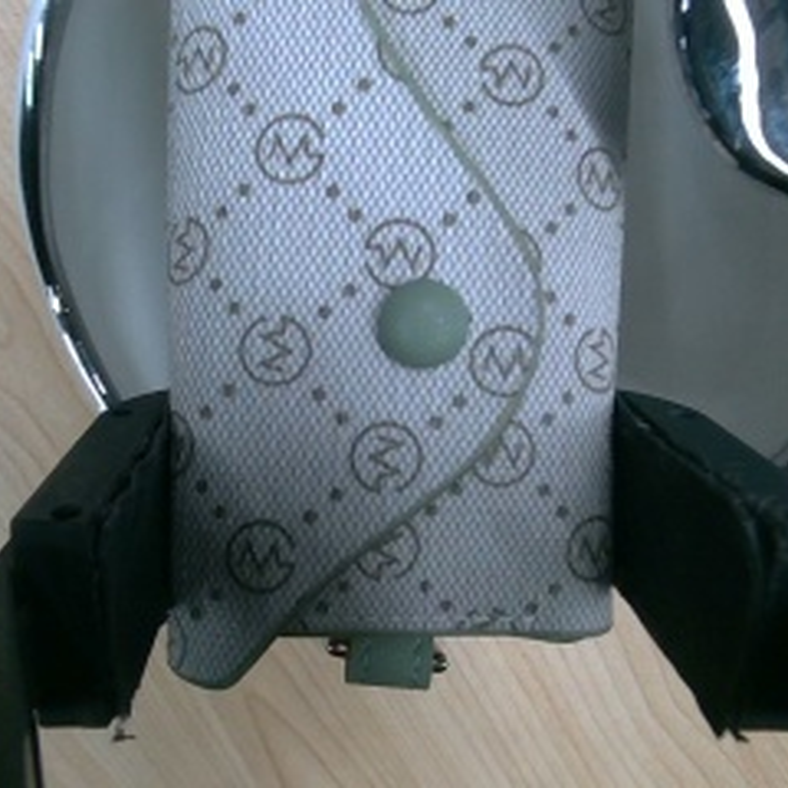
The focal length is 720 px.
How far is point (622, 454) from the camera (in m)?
0.087
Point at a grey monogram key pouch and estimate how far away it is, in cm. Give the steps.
Position in the image: (392, 297)
Opposite edges: (172, 343), (615, 343)
Apparent span = 615 − 172 = 443 px
True span ≈ 5.3 cm
Depth = focal length × true span / apparent span = 720 × 5.3 / 443 = 8.6 cm
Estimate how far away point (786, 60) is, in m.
0.076
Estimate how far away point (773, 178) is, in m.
0.079
